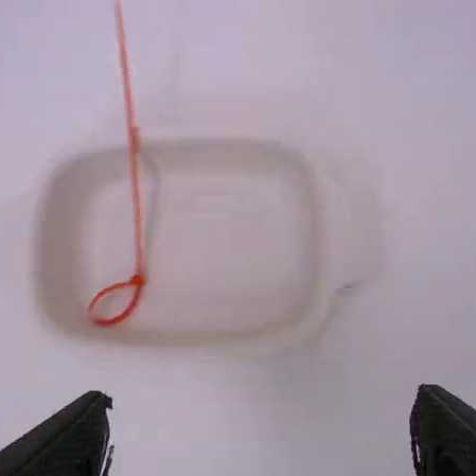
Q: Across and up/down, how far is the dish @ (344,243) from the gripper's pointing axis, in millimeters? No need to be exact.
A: right: 49, down: 28
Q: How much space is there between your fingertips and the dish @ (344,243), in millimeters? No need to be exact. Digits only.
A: 169
